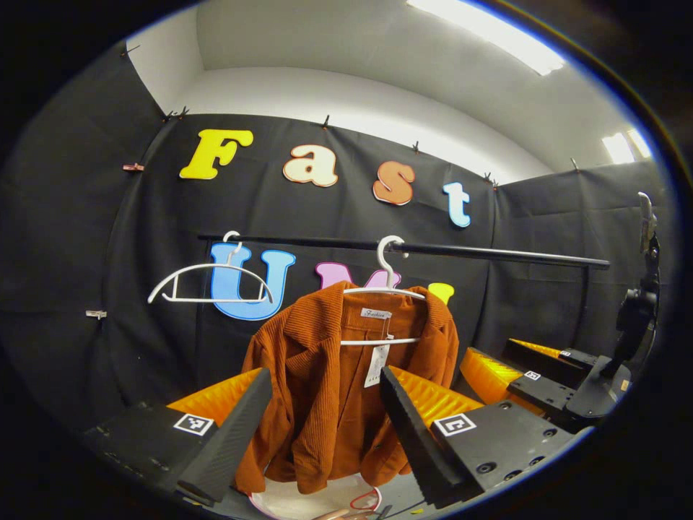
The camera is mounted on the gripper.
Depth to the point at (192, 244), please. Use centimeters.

74 cm

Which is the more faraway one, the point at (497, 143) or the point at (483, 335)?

the point at (497, 143)

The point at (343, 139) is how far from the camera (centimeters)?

99 cm

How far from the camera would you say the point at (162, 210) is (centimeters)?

71 cm

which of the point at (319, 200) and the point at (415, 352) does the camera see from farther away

the point at (319, 200)

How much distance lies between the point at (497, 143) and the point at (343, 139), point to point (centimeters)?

186 cm

